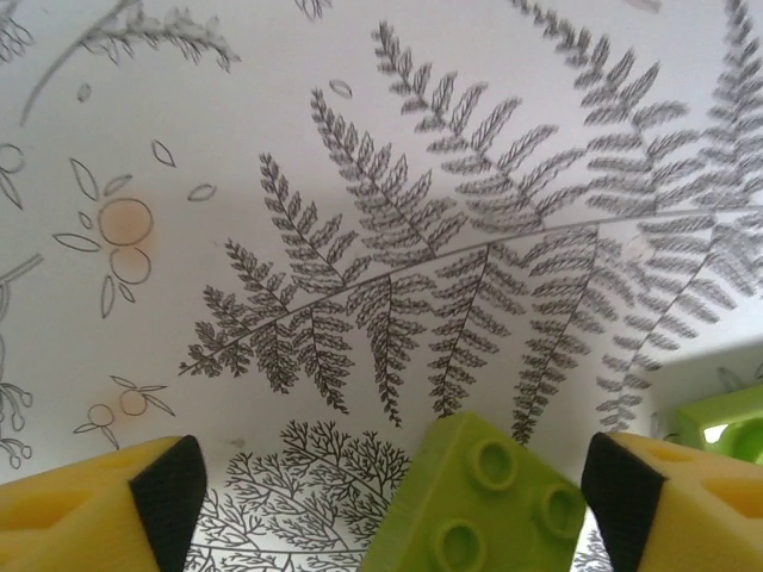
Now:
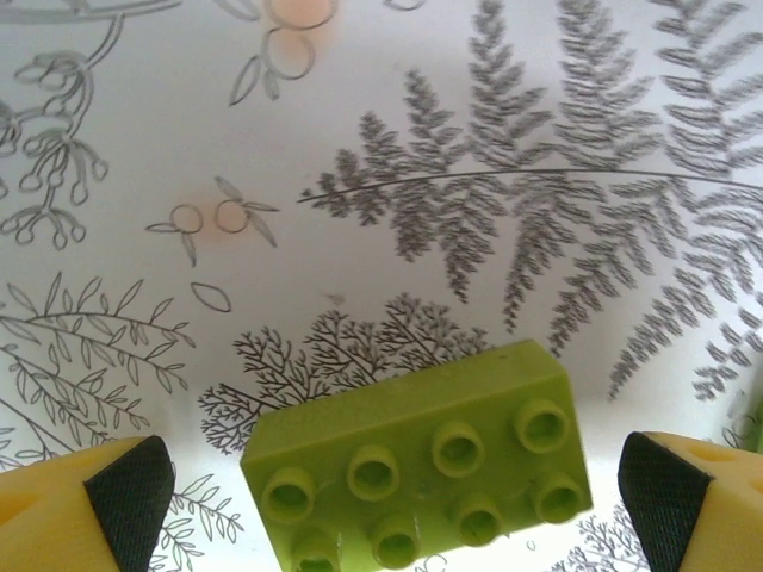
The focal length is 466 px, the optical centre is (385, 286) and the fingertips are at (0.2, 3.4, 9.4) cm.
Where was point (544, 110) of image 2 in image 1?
[347, 232]
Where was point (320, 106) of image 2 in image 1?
[168, 295]
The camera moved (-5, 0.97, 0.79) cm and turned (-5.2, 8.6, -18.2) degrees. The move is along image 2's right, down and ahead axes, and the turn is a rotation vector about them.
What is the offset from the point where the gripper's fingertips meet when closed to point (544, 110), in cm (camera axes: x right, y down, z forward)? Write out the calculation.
Match in image 1: (347, 232)
Lens distortion: small
Without the rotation = (347, 232) rotated by (5.2, -8.6, 18.2) degrees = (302, 167)
Shift in x = 302 - 544 = -242 px
Pixels from centre = 302 - 385 = -83 px
Depth = (focal length · move right - pixels from centre · move ahead) / shift = (466 · (-5) - (-83) · 0.79) / (-242) = (-2330 - (-65.57)) / (-242) = -2264.43 / (-242) = 9.4 cm
Right of the camera = (x - centre x) · depth / focal length = (544 - 385) · 9.4 / 466 = 3.2 cm
Down from the camera = (y - centre y) · depth / focal length = (110 - 286) · 9.4 / 466 = -3.6 cm
From the fingertips = (right, down, depth) - fingertips = (3.2, -3.6, 9.4) - (0.2, 3.4, 9.4) = (3.0, -7.0, 0.0) cm
Between the fingers? no
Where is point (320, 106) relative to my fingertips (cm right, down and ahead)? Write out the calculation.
Match in image 1: (168, 295)
Lens distortion: small
Without the rotation = (168, 295) rotated by (5.2, -8.6, 18.2) degrees = (90, 165)
Shift in x = 90 - 320 = -230 px
Pixels from centre = 90 - 385 = -295 px
Depth = (focal length · move right - pixels from centre · move ahead) / shift = (466 · (-5) - (-295) · 0.79) / (-230) = (-2330 - (-233.05)) / (-230) = -2096.95 / (-230) = 9.1 cm
Right of the camera = (x - centre x) · depth / focal length = (320 - 385) · 9.1 / 466 = -1.3 cm
Down from the camera = (y - centre y) · depth / focal length = (106 - 286) · 9.1 / 466 = -3.5 cm
From the fingertips = (right, down, depth) - fingertips = (-1.3, -3.5, 9.1) - (0.2, 3.4, 9.4) = (-1.5, -6.9, -0.3) cm
Between the fingers? no
